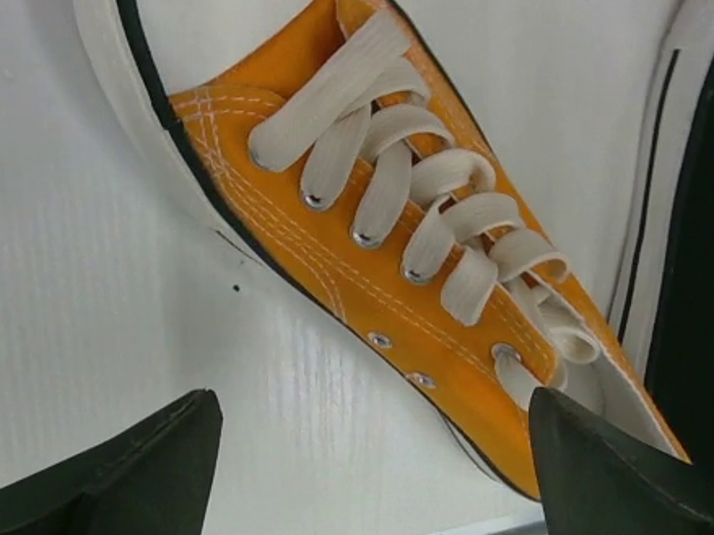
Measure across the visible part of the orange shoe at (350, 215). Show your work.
Actual size ≈ 7.4 cm
Endpoints: (271, 267), (479, 131)
Size in the image = √((479 − 271)² + (267 − 131)²) = 249 px
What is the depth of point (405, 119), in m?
0.165
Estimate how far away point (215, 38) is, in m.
0.151
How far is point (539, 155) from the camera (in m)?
0.252
